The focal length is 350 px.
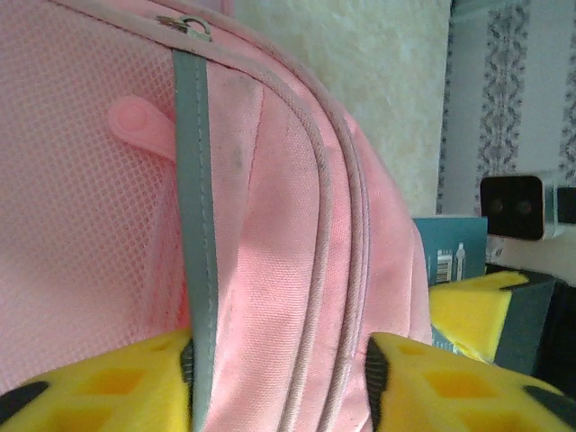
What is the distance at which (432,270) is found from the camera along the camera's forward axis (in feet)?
0.596

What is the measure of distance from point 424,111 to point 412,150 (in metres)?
0.082

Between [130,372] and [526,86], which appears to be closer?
[130,372]

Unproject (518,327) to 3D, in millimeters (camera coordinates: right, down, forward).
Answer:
(117, 55, 174)

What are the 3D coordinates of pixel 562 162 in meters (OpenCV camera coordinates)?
(0.488, -0.094, 0.614)

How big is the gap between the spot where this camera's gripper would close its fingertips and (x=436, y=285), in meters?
0.119

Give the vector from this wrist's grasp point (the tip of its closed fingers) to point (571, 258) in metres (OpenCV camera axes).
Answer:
(0.165, -0.010, 0.110)

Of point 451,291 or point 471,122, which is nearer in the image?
point 451,291

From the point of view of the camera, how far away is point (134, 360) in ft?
0.236

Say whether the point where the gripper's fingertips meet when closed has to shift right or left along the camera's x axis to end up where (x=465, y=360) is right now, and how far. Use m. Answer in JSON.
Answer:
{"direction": "right", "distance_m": 0.036}

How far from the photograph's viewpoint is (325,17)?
17.75 inches

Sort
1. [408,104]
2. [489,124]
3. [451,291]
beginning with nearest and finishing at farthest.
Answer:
[451,291] → [408,104] → [489,124]

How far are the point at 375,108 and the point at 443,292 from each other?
41.8cm

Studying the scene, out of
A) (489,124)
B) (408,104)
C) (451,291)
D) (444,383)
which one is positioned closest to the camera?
(444,383)

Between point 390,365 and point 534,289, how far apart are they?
143 millimetres

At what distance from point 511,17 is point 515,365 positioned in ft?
2.443

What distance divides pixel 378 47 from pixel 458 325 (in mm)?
476

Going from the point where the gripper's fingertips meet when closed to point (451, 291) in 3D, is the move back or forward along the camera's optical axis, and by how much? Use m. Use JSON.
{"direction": "forward", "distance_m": 0.083}

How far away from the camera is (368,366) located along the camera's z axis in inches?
3.83

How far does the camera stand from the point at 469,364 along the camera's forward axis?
0.072 m

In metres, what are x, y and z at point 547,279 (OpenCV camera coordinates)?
(0.139, 0.033, 0.185)

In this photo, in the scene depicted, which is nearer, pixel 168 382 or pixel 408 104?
pixel 168 382

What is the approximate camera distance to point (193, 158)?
0.096 meters

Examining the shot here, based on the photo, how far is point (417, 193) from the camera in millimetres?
640

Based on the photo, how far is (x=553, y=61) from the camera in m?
0.622

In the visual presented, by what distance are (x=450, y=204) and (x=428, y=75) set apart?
28.0 cm

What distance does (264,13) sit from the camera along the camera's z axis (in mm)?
388
